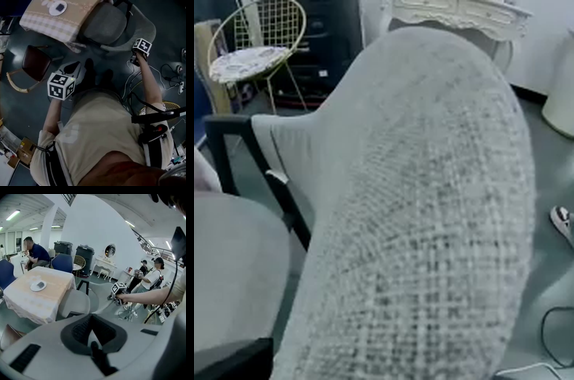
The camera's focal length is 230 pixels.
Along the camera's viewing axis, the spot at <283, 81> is 1.47 m out.
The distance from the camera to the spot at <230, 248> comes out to 0.37 m.
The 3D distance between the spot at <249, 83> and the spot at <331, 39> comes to 0.81 m.
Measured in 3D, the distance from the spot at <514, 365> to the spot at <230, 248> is 0.96 m.
